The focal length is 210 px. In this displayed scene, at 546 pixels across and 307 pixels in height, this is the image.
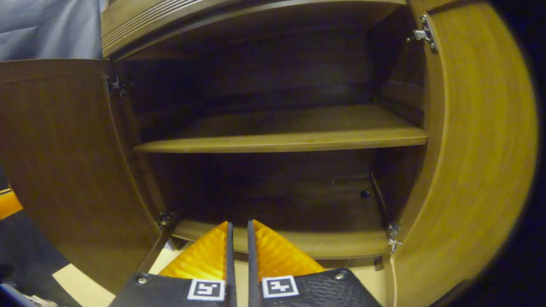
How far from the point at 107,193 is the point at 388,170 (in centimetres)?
61.6

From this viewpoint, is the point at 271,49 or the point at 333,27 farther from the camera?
the point at 271,49

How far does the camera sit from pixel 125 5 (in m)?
0.205

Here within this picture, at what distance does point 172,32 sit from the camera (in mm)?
232

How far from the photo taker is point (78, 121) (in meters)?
0.219

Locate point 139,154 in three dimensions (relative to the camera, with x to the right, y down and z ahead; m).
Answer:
(-0.283, 0.007, 0.368)

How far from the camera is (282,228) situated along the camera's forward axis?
45.5cm

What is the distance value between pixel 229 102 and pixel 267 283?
55.2 cm

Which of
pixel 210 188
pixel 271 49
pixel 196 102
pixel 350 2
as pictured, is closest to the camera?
pixel 350 2

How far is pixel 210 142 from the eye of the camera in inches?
13.69

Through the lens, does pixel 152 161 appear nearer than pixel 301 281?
No

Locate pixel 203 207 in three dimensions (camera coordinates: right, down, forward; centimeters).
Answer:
(-19.7, 18.4, 56.0)

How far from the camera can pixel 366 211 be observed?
46.9 centimetres

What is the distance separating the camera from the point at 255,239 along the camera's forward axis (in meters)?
0.117

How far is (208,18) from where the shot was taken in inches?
8.52

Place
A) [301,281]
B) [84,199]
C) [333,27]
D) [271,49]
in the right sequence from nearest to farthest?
[301,281]
[84,199]
[333,27]
[271,49]

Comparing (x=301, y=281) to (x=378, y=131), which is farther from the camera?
(x=378, y=131)

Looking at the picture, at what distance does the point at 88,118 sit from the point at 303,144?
0.364 m

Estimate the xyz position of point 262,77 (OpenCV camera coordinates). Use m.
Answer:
(-0.022, -0.229, 0.510)

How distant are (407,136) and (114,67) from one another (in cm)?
53.5

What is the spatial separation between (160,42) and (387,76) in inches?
17.90

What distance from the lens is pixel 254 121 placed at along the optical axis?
1.452 ft

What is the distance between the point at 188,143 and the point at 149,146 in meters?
0.091
